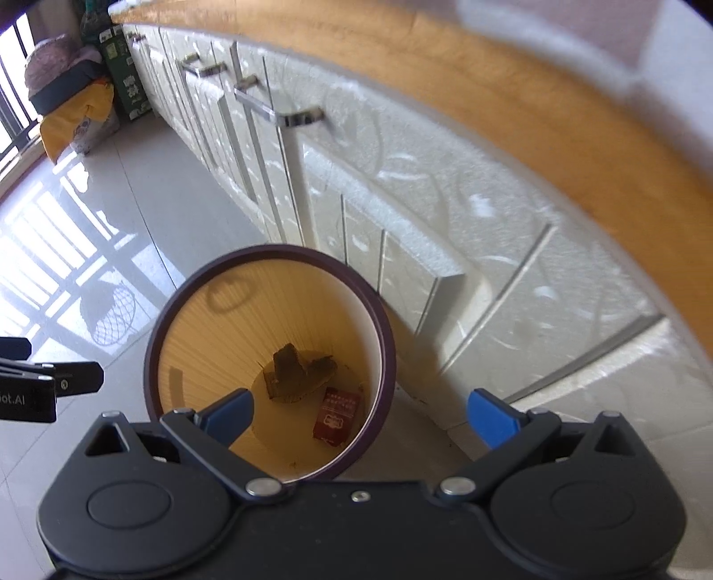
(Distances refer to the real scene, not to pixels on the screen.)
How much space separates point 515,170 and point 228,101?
1.114 feet

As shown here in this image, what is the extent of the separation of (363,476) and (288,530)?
479 mm

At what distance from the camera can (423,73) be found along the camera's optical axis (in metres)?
0.078

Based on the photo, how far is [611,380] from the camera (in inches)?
5.11

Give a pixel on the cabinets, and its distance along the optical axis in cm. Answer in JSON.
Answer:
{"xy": [446, 232], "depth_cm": 17.5}

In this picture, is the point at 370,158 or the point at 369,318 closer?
the point at 370,158

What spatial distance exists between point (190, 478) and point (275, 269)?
317 mm

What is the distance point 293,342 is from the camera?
0.498 m

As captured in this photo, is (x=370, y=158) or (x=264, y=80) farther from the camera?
(x=264, y=80)

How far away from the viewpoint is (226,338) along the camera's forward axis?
0.404m

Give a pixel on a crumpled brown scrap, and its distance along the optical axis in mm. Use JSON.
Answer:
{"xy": [299, 370], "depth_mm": 482}

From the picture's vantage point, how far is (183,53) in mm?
300

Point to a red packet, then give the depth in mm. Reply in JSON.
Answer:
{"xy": [337, 416], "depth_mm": 478}

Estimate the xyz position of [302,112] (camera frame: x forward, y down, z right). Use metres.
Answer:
(0.185, -0.127, -0.040)

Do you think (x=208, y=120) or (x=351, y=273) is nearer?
(x=351, y=273)

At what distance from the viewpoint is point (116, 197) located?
0.754 m

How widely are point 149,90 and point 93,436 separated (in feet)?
3.874

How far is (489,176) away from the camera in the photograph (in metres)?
0.124

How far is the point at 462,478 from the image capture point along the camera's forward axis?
0.058 m

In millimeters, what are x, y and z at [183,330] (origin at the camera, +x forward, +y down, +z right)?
(326, 24, -199)
